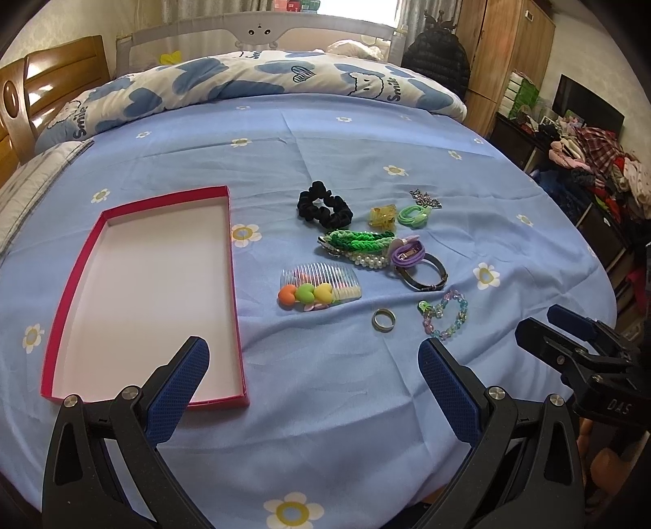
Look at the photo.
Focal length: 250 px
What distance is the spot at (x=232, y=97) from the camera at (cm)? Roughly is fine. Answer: Close to 72cm.
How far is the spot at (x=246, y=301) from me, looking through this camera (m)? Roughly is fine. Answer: Estimated at 0.23m.
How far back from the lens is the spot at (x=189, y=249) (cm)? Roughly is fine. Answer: Around 27cm.
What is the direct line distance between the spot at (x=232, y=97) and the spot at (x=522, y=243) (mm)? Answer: About 963mm.
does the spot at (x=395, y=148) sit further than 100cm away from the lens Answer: nope
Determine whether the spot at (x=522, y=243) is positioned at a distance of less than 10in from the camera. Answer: nope
